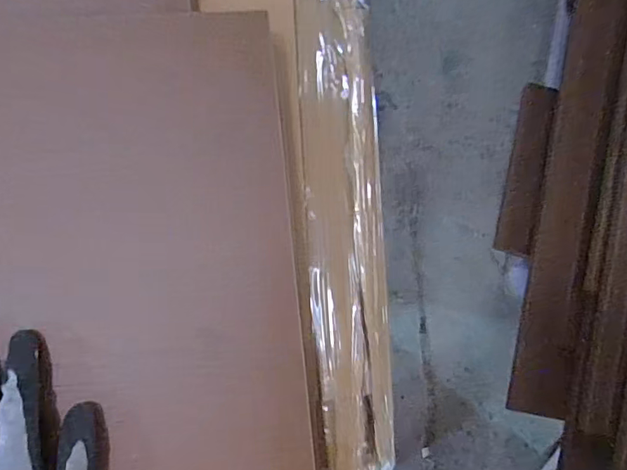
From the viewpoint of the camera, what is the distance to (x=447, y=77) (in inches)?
49.58

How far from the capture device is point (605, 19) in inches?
31.38

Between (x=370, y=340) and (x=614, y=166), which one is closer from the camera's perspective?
(x=370, y=340)

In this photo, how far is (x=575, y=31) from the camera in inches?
34.14

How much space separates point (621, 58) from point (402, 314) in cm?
69.1

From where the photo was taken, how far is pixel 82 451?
1.045 feet

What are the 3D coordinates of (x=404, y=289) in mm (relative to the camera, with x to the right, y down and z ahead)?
(228, 137, 1228)

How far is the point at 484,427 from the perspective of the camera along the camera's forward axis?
3.903ft

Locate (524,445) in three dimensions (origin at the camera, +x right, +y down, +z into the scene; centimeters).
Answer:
(52.2, 52.1, 118.1)

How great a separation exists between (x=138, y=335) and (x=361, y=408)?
186 millimetres

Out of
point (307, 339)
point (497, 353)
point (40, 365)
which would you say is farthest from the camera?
point (497, 353)

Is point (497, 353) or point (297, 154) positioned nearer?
point (297, 154)

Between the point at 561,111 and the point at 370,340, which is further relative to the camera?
the point at 561,111

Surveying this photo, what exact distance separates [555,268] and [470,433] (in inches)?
23.58

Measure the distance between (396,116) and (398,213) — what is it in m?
0.249

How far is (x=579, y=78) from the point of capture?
0.830 meters

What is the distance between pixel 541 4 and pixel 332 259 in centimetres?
104.8

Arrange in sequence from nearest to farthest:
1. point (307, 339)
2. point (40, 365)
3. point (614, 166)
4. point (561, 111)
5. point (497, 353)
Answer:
point (40, 365) → point (307, 339) → point (614, 166) → point (561, 111) → point (497, 353)

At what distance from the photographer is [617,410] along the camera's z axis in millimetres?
572

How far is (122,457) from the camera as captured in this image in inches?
13.49

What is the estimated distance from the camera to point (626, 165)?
67.1 cm

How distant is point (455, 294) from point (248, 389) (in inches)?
37.12

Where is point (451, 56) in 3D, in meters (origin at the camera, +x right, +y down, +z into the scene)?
(0.339, -0.433, 1.251)
